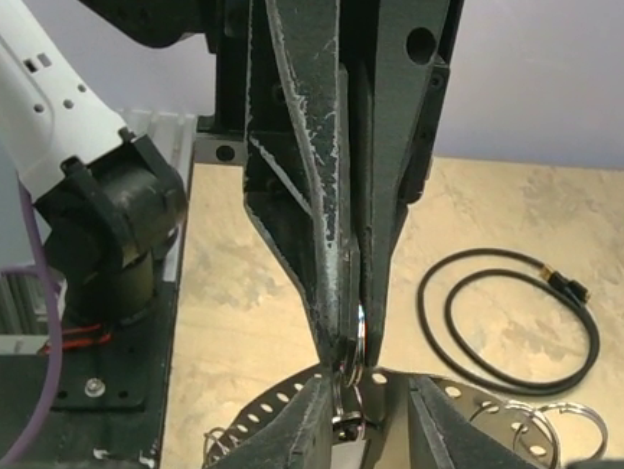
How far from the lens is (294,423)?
10.6 centimetres

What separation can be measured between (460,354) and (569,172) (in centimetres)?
36.5

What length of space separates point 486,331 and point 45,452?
360 mm

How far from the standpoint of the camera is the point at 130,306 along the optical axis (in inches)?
19.46

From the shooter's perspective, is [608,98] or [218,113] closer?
[218,113]

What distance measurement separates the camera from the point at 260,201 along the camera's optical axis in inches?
7.80

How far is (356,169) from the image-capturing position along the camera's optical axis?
6.18 inches

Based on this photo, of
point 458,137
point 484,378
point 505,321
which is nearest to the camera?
point 484,378

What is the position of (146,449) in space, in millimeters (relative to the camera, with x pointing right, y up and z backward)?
(-112, -147, -435)

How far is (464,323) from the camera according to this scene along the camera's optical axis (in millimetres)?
556

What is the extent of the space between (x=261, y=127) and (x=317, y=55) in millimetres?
41

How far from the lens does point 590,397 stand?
507 mm

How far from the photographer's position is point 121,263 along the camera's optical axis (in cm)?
42.6

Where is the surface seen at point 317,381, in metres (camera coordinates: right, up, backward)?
(0.002, -0.032, -0.134)

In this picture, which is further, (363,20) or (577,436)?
(577,436)

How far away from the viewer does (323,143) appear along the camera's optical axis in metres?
0.15

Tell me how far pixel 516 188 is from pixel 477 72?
0.14 m

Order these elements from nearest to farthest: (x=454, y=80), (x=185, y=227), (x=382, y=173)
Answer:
(x=382, y=173), (x=185, y=227), (x=454, y=80)

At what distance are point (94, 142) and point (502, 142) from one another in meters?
0.53

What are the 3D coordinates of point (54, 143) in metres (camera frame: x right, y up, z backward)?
(-0.157, 0.055, -0.405)

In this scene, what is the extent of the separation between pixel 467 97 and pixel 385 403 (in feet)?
2.12

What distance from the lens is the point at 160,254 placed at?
0.56 m

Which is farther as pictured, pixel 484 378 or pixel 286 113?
pixel 484 378
